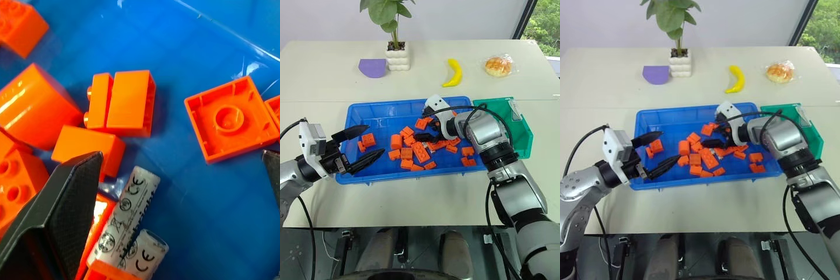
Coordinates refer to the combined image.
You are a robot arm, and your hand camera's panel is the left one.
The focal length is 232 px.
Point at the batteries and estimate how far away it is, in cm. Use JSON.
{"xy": [127, 224], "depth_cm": 10.2}
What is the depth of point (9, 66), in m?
0.165
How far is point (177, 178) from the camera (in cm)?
11.1
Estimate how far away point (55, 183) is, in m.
0.071
